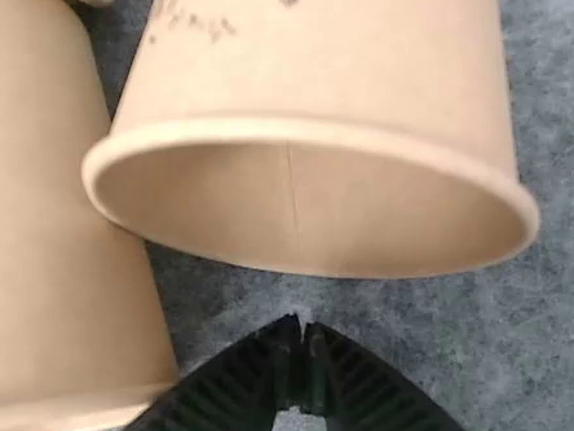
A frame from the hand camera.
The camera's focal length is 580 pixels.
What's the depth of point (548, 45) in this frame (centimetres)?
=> 13.2 cm
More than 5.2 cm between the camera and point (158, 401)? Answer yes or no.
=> yes
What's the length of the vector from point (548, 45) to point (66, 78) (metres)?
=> 0.105 m
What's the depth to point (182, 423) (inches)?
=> 3.7 in
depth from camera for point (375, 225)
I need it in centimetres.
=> 13.0 cm
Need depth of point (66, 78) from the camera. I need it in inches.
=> 4.9 in
